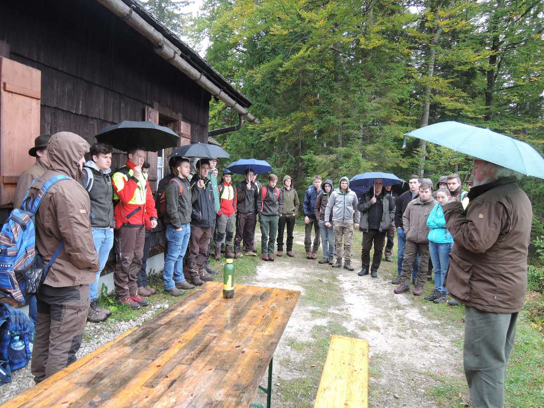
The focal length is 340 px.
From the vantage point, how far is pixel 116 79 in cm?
494

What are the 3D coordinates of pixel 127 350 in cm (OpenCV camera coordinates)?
(-82, 83, 194)

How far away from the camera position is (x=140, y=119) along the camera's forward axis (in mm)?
5598

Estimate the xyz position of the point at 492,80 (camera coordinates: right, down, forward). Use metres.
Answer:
(10.63, -5.95, 16.48)

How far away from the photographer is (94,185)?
3895mm

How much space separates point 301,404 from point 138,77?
508cm

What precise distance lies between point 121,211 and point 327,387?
3412 millimetres

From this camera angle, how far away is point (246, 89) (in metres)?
17.3

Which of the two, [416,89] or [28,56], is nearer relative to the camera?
[28,56]

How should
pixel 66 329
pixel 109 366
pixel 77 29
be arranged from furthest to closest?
1. pixel 77 29
2. pixel 66 329
3. pixel 109 366

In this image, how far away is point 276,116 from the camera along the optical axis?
54.5ft

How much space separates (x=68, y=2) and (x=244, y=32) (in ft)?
39.6

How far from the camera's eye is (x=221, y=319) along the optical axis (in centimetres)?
250

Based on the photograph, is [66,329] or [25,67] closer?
[66,329]

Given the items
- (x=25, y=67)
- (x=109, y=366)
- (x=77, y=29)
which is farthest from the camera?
(x=77, y=29)

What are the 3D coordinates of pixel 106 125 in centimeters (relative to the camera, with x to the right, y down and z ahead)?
(-232, -110, 480)

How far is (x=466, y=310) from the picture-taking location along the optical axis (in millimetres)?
2736

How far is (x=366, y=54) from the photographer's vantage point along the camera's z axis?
49.4 ft

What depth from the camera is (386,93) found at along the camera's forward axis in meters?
14.5

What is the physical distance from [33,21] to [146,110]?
214 centimetres

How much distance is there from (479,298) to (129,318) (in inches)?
154

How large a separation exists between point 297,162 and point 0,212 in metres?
14.1

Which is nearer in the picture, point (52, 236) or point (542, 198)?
point (52, 236)
